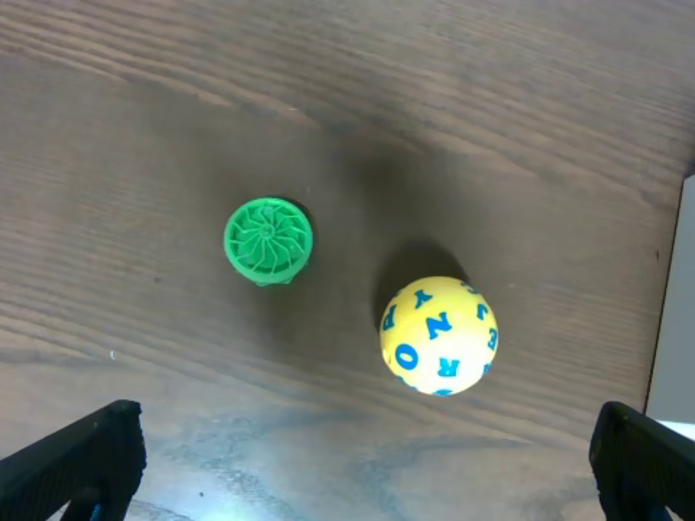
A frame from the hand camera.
1. Please tell me the depth of the green ridged disc as seen from the camera. I need it in centimeters. Leave out the unit.
27.6
2. sideways move needed to align with the green ridged disc in centimeters?
5.4 left
3. Say how far the tool tip is from the yellow ball. I need it in centimeters. Leave out the unit.
14.9
